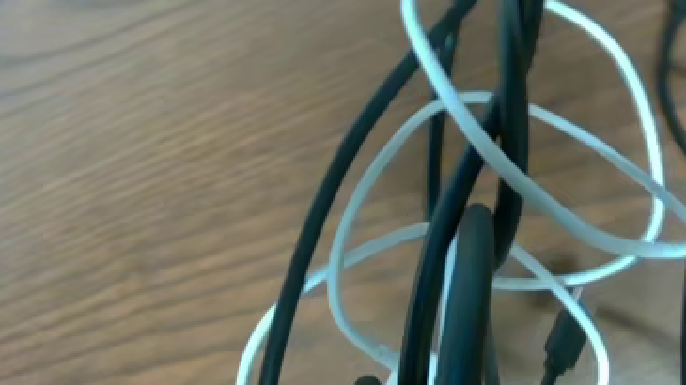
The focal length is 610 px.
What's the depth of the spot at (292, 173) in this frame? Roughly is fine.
31 centimeters.
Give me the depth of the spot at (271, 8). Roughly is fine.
33 centimeters.
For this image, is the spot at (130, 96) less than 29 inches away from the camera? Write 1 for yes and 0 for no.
1
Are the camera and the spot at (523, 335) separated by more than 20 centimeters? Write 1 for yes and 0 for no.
1
